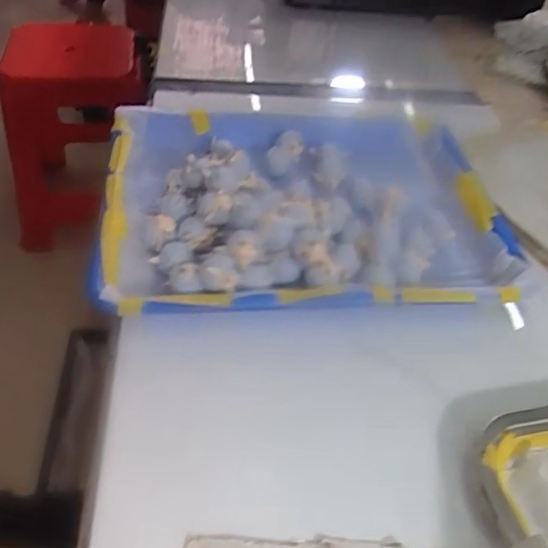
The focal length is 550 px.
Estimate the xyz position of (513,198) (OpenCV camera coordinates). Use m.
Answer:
(0.228, -0.072, 0.516)

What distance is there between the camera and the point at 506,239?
45.3cm

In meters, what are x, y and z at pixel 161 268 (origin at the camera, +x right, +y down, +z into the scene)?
(-0.084, -0.004, 0.408)

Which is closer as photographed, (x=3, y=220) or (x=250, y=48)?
(x=250, y=48)

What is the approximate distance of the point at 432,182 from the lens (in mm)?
506

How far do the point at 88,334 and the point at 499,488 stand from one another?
1028 mm

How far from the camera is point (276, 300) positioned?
1.292 feet

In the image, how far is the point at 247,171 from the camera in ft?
1.530

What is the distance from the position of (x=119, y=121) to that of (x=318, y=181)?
0.188m

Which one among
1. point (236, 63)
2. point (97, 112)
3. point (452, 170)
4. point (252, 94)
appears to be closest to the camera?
point (452, 170)

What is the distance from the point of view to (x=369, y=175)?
489 millimetres

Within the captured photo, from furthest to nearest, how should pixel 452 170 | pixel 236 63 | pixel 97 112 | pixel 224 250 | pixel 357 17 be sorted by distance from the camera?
pixel 97 112
pixel 236 63
pixel 357 17
pixel 452 170
pixel 224 250

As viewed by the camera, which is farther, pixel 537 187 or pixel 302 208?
pixel 537 187

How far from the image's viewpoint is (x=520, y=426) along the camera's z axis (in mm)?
340

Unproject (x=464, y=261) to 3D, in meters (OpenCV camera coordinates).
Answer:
(0.160, -0.011, 0.453)

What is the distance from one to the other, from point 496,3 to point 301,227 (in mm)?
700

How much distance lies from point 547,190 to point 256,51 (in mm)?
882

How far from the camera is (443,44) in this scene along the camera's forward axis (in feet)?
3.194

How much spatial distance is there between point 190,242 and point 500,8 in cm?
76.2

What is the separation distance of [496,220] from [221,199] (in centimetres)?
23.6

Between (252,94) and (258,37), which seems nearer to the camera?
(252,94)

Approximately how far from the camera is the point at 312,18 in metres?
1.021

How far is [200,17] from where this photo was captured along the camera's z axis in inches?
45.66
